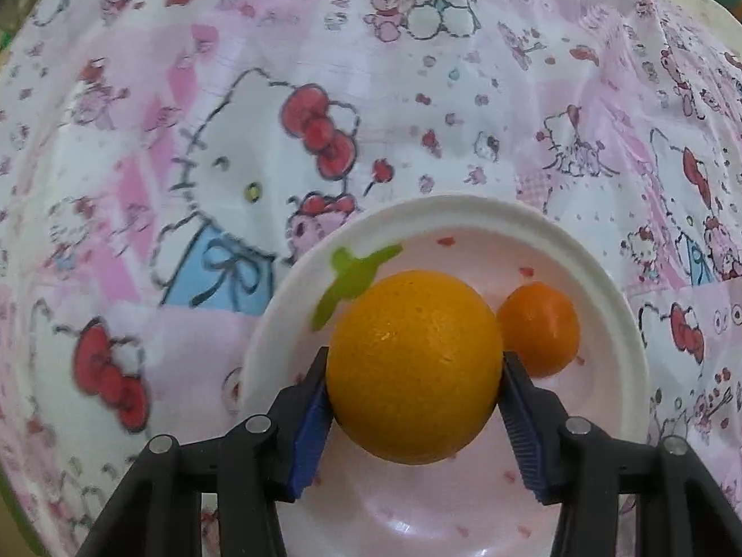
Q: The pink cartoon-print cloth seen at x=218, y=85 is the goal: which vertical direction on screen gets the large orange seen at x=416, y=349 there?
A: up
Q: The pink cartoon-print cloth seen at x=218, y=85 stays put; if you carried the large orange seen at x=416, y=349 there, would you move it right or left across the image?
A: left
Q: Seen from the camera, does the pink plate seen at x=447, y=538 appear farther or closer than the large orange seen at x=416, y=349?
A: farther
Q: Check this for me: is the large orange seen at x=416, y=349 wider than 2 centimetres? Yes or no?
A: Yes.
Q: Direction check: does moving the pink cartoon-print cloth seen at x=218, y=85 to the pink plate seen at x=447, y=538 mean going left or right in the image?
A: right
Q: Using the large orange seen at x=416, y=349 as the anchor, which vertical direction in the image is the pink plate seen at x=447, y=538? Answer up or down.
A: down
Q: When the pink cartoon-print cloth seen at x=218, y=85 is moved over to the large orange seen at x=416, y=349, does it end up farther from the camera or closer to it?
A: closer
